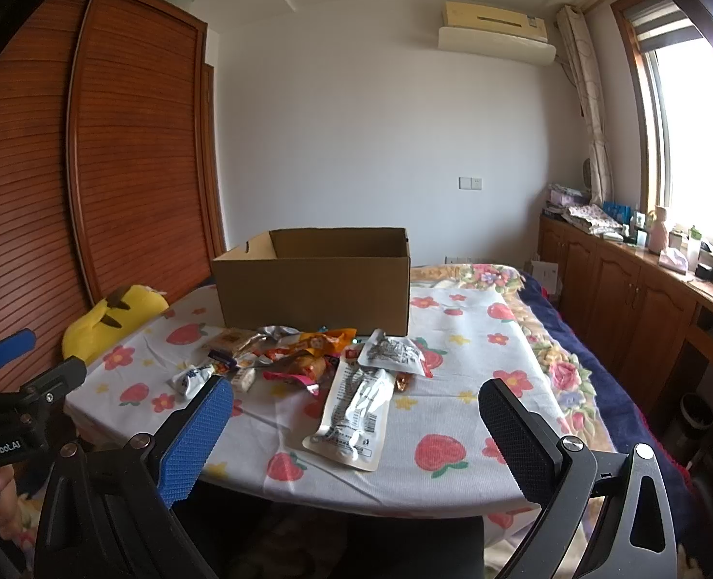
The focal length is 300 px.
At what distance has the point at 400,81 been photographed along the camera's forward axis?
66.99 inches

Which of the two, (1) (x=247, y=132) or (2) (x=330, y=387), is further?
(1) (x=247, y=132)

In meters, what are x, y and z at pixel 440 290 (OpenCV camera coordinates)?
(0.171, 0.002, 0.594)

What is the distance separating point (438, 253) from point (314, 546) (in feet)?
6.73

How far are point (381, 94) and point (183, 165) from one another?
56.45 inches

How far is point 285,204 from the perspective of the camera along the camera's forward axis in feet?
7.10

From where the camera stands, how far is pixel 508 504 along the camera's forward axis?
0.578ft

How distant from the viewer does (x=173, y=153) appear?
94.6 cm

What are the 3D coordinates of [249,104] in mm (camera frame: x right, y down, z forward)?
(-823, -1434, 1874)

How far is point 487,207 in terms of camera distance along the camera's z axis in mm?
1960

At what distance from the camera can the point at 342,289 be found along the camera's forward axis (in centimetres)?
41.2

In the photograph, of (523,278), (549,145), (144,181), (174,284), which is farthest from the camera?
(549,145)

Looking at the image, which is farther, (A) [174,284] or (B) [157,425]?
(A) [174,284]

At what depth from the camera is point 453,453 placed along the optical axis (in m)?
0.23

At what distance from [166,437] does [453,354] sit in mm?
370

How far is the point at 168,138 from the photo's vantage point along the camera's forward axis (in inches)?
35.31

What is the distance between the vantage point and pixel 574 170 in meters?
1.71

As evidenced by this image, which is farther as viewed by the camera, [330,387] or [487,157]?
[487,157]

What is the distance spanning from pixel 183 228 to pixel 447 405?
3.911 ft

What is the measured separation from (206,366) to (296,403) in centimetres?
13.1

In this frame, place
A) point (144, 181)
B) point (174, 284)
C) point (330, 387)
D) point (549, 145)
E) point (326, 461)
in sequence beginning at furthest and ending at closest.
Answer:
1. point (549, 145)
2. point (174, 284)
3. point (144, 181)
4. point (330, 387)
5. point (326, 461)

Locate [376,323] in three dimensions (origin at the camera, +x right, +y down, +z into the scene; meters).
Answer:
(0.028, 0.049, 0.428)

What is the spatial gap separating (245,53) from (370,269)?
2438mm
